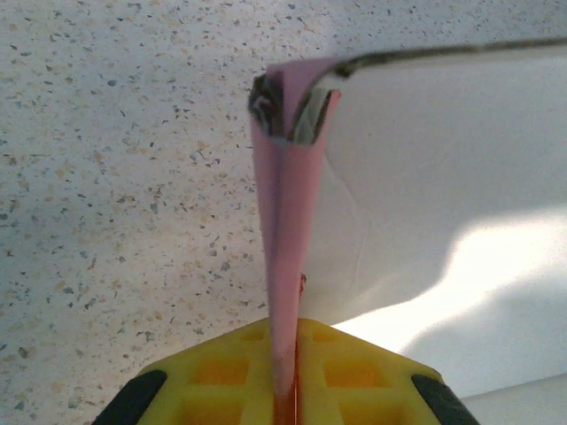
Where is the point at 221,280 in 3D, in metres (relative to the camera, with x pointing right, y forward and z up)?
(-0.024, 0.134, -0.027)

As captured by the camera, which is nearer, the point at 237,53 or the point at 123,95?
the point at 123,95

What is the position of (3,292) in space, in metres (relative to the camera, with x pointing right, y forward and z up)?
(-0.089, 0.109, -0.026)

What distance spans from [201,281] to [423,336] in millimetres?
104

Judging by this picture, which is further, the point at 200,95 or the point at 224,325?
the point at 200,95

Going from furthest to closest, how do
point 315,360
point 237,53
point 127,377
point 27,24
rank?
point 237,53
point 27,24
point 127,377
point 315,360

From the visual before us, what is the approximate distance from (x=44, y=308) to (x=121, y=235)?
0.109 ft

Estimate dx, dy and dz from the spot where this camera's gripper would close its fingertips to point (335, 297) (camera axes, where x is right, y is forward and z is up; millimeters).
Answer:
(21, 55, -3)

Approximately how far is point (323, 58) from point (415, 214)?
0.095 m

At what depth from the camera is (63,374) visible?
0.108m

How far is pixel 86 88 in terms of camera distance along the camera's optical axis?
13.8 cm

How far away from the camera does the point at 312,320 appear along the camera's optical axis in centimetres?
8.7

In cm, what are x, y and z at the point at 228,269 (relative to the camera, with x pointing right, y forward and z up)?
(-2.2, 13.6, -2.3)

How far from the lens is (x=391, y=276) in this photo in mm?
159

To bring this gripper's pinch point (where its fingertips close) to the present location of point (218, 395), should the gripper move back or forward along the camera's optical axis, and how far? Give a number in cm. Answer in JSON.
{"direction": "back", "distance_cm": 3.5}

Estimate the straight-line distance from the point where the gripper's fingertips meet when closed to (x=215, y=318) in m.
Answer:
0.045

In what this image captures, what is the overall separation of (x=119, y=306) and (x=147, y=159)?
57 millimetres

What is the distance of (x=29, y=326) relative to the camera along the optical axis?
10.9 cm

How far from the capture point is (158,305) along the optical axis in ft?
0.406

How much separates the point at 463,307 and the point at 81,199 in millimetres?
176

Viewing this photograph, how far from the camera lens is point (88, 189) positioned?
0.127 meters

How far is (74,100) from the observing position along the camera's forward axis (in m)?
0.135

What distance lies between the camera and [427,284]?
0.540 ft

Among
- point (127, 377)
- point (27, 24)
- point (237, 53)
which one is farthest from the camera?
point (237, 53)

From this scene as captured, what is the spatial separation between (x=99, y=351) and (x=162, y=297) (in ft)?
0.083

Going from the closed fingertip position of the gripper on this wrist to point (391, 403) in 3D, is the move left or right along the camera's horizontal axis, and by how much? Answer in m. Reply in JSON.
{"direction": "right", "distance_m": 0.017}

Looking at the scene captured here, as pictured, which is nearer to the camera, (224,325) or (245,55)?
(224,325)
